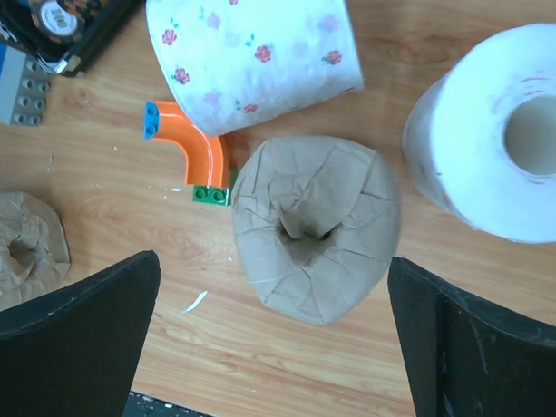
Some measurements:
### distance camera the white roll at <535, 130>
approx. 20.3 cm

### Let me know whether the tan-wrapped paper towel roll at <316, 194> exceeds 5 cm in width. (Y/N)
Y

